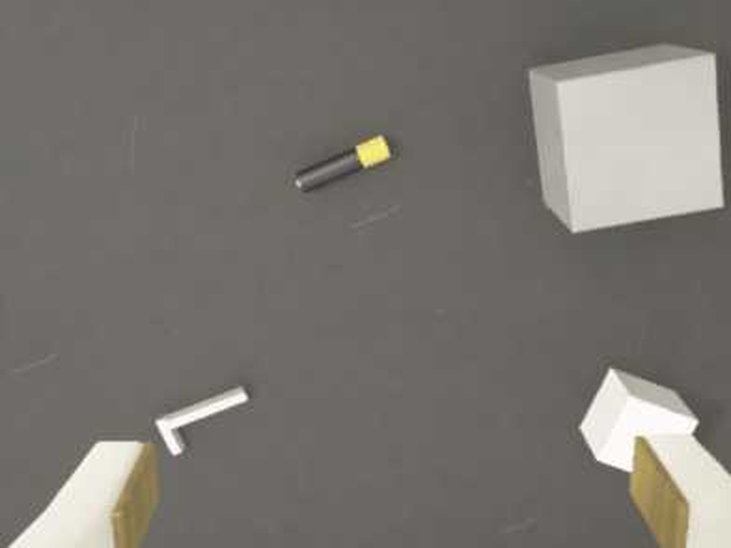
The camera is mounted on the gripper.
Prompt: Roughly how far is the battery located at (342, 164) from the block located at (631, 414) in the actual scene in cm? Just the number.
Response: 18.0

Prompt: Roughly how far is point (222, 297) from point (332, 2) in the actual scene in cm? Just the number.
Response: 14.9

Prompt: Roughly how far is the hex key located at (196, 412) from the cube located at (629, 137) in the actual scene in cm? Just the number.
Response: 24.7

